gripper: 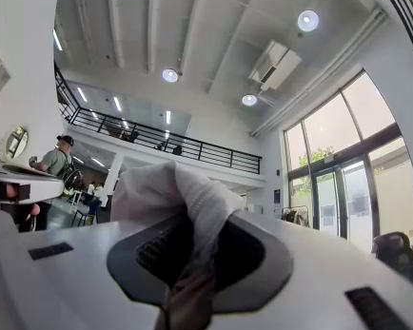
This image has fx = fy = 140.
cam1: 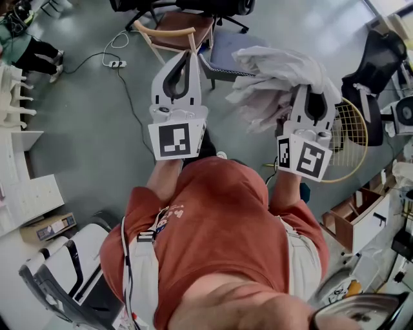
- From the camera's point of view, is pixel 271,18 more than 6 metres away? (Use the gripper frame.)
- No.
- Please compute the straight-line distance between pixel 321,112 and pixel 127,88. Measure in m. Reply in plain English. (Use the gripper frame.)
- The distance is about 7.56 metres.
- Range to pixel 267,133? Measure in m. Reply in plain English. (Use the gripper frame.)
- About 5.93 metres.
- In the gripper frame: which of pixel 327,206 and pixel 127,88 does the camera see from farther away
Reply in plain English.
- It's pixel 127,88.
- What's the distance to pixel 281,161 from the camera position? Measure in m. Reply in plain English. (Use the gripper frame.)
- Roughly 4.90 metres from the viewpoint.
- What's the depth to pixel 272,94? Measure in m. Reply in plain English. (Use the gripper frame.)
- The camera is 4.92 metres from pixel 272,94.
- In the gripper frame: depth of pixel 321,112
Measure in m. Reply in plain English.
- I'd estimate 3.63 metres.
